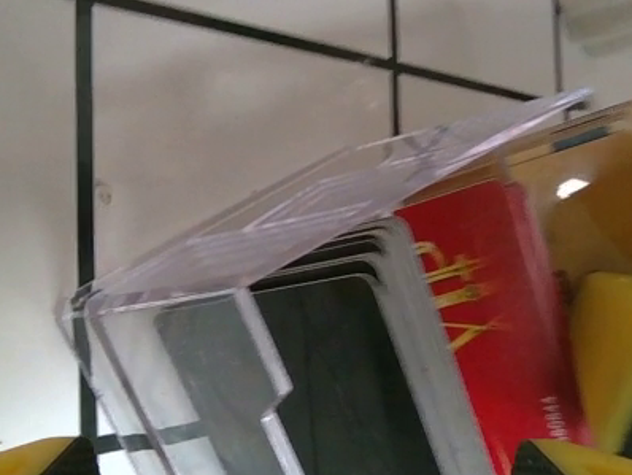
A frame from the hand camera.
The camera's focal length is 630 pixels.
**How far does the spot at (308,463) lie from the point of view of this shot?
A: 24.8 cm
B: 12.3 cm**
B

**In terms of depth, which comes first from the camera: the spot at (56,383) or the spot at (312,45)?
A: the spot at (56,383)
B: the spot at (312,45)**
A

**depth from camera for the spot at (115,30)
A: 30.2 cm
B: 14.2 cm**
B

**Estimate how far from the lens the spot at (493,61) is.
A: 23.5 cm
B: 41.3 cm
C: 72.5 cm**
A

